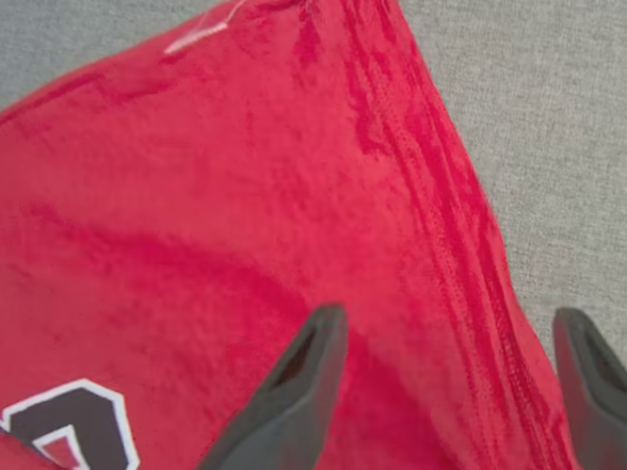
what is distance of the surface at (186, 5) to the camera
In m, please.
I'd say 0.229 m.
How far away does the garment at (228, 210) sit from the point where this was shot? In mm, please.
I'd estimate 211 mm.
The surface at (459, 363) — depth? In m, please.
Its depth is about 0.180 m.
